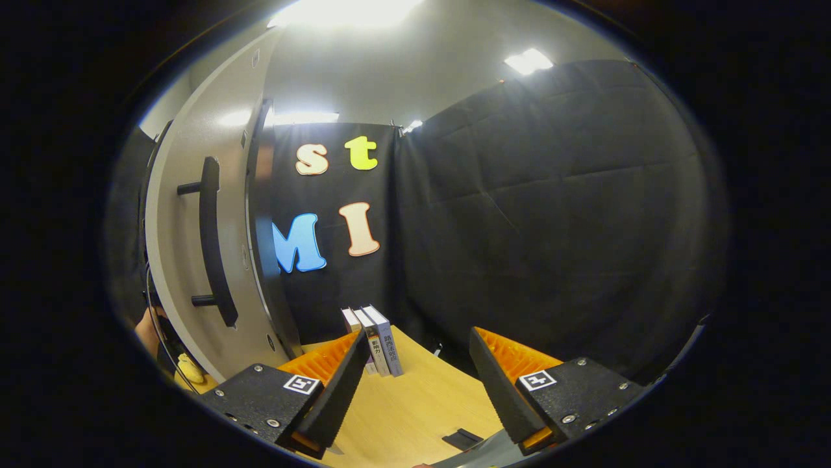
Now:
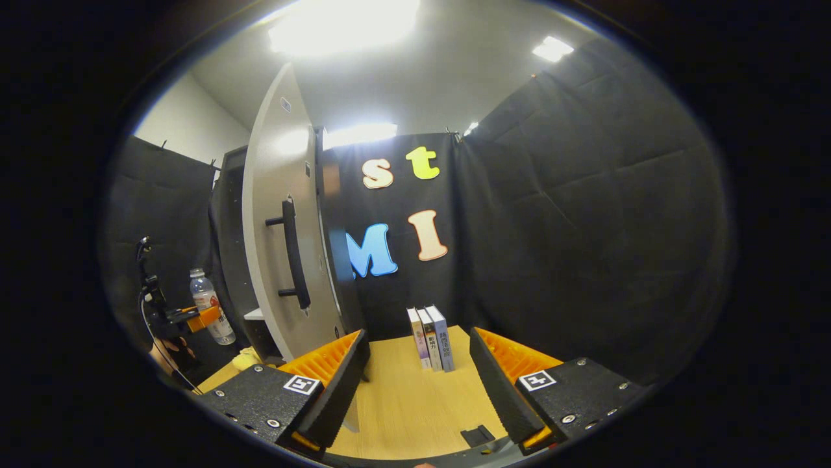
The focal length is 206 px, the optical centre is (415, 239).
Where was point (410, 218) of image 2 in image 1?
[341, 210]
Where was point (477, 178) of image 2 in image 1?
[416, 174]
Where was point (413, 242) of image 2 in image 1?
[344, 235]
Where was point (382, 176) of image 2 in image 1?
[316, 162]
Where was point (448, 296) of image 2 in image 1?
[380, 295]
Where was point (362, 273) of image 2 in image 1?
[288, 268]
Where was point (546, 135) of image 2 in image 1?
[499, 138]
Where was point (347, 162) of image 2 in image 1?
[282, 144]
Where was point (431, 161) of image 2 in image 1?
[370, 152]
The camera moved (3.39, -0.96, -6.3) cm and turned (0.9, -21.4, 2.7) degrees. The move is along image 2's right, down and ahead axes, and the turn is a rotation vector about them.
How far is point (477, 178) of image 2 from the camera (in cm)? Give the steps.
Match in image 1: (416, 174)
Lens distortion: too large to triangulate
Depth ≈ 105.6 cm
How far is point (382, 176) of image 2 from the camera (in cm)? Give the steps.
Match in image 1: (316, 162)
Lens distortion: too large to triangulate
Depth ≈ 115.6 cm
